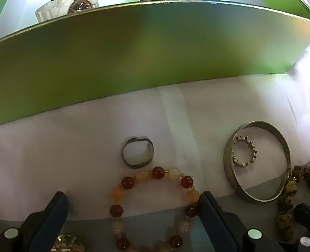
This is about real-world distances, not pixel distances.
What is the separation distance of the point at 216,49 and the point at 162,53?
0.037 m

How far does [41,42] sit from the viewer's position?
7.6 cm

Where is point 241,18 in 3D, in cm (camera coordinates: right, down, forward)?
(5.1, -6.3, 9.5)

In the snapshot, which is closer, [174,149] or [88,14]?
[88,14]

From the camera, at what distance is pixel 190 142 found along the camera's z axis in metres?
0.128

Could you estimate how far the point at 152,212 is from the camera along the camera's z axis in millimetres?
108

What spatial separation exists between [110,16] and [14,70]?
58mm

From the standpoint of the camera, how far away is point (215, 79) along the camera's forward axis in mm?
152

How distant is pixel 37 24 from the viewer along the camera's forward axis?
68mm

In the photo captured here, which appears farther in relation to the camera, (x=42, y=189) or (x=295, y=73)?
(x=295, y=73)

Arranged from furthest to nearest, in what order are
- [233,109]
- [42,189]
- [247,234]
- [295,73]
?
[295,73]
[233,109]
[42,189]
[247,234]

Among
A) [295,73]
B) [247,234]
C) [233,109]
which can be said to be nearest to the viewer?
[247,234]

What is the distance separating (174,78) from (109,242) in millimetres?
116

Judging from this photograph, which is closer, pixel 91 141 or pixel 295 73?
pixel 91 141

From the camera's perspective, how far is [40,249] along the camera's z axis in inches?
2.45

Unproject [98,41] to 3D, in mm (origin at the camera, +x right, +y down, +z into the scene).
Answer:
(-27, -42, 90)

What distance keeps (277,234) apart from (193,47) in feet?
0.452

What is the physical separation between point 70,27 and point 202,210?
0.382 ft

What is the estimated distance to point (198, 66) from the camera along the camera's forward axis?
132 mm

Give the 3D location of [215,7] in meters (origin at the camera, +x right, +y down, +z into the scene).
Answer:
(0.033, -0.061, 0.086)

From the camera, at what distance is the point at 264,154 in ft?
0.426

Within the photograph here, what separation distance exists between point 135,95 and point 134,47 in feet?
0.143

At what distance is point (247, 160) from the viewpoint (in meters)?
0.127
